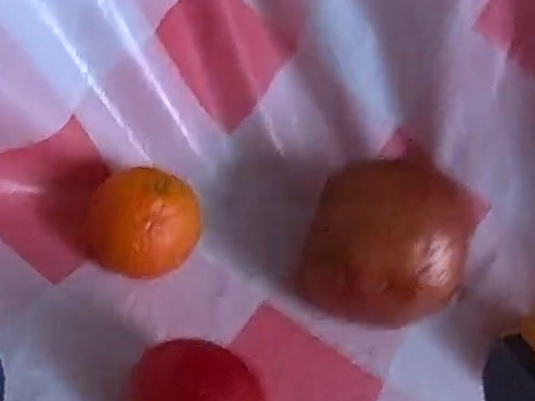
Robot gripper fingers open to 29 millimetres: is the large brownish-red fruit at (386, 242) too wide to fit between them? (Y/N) Y
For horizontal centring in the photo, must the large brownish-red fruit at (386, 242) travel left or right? left
